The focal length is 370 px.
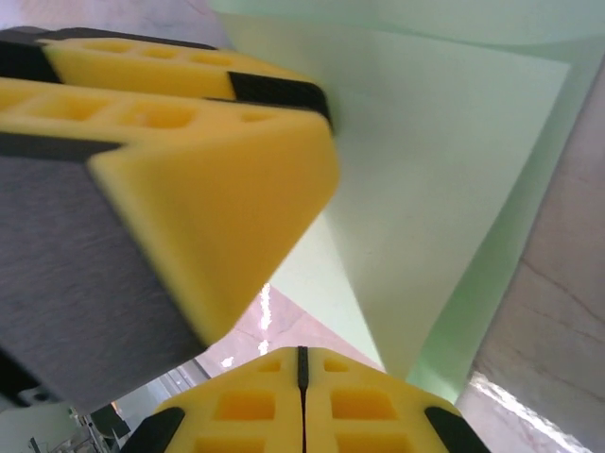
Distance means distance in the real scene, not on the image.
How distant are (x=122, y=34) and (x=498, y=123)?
9.5 cm

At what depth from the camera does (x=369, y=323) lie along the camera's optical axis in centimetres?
10.9

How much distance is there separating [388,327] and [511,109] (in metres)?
0.064

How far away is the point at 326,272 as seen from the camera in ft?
0.379

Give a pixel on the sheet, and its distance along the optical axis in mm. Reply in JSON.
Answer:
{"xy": [444, 170], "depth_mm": 75}

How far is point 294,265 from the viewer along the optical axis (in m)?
0.127

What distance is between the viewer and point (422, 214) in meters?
0.083

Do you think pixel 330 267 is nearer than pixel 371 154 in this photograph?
No

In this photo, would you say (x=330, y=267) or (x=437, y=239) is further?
(x=330, y=267)

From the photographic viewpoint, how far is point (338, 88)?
0.287 feet

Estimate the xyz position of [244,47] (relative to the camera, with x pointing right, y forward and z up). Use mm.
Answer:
(-15, 107, 52)

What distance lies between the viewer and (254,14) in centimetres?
9.9

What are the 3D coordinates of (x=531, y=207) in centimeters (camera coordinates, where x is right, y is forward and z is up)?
(4.2, 6.6, 0.4)

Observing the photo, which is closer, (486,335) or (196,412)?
(196,412)

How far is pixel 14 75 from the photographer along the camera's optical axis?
8.1 cm

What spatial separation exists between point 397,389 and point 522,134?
0.050 meters

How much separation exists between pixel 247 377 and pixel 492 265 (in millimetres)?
54

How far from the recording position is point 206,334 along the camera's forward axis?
0.197ft
